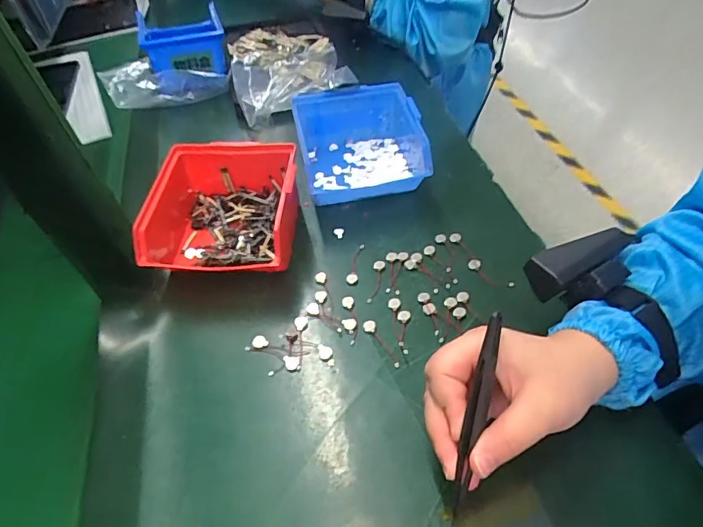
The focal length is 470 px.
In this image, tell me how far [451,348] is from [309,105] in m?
0.328

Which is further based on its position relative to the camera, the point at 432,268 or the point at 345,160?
the point at 345,160

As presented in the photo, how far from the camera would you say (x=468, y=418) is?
0.261 metres

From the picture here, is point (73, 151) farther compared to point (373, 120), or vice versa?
point (373, 120)

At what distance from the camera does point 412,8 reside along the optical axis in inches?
23.18

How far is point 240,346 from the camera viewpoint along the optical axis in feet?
1.228

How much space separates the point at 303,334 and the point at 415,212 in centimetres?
17.2

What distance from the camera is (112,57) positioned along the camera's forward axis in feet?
2.377

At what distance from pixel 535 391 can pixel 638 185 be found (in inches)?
51.78

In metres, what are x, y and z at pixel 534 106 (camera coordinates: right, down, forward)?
(0.629, -0.541, 1.597)

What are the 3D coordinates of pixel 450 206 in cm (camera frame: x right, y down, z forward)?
(10.0, -5.7, 46.7)

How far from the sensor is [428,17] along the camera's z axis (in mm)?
606

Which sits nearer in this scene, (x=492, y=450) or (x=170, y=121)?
(x=492, y=450)

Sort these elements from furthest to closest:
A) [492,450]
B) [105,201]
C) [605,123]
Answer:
1. [605,123]
2. [105,201]
3. [492,450]

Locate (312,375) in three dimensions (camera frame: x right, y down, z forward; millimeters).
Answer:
(-29, 85, 352)

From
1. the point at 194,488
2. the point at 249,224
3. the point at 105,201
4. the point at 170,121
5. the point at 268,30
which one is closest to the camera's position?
the point at 194,488

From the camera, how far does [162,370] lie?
35.6cm

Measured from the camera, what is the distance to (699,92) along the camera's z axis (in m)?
1.632

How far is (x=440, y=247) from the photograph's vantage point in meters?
0.426

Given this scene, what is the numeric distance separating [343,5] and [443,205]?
35.9cm

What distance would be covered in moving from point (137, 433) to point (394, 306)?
0.212 m

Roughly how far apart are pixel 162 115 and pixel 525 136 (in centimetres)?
127.8

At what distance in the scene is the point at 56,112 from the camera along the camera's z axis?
304 millimetres
